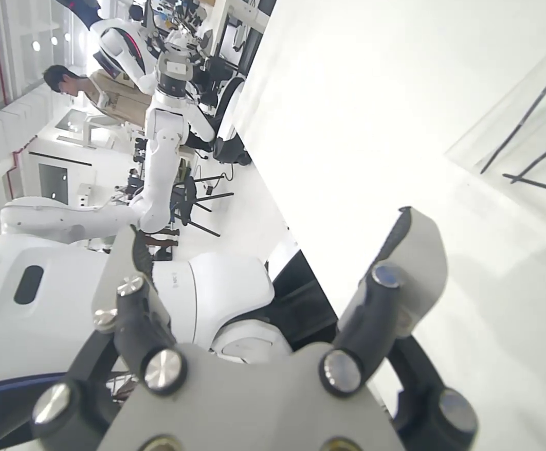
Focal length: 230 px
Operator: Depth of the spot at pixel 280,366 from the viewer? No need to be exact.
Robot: around 61 mm
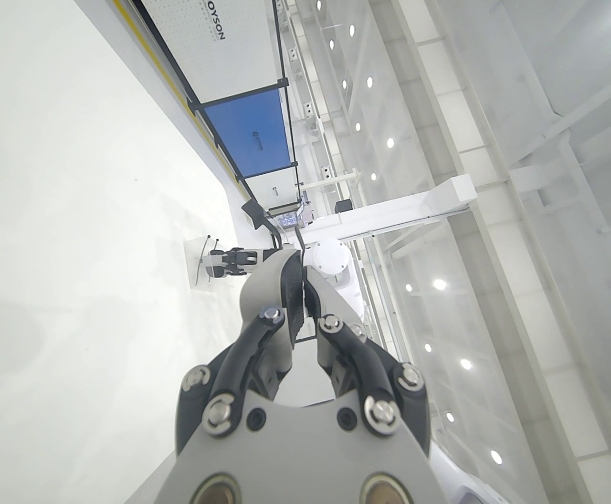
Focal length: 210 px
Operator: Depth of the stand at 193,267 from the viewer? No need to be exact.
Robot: around 419 mm
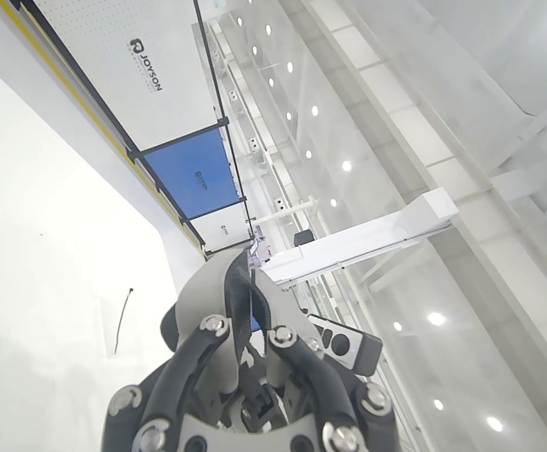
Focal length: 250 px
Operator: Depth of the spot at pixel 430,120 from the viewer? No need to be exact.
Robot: around 3122 mm
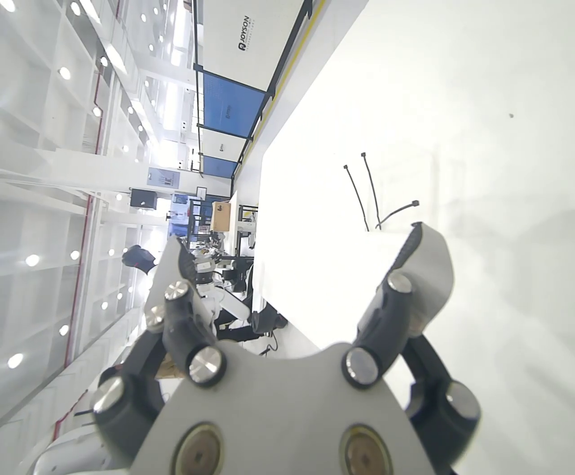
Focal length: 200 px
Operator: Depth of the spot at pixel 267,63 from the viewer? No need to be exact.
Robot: around 2390 mm
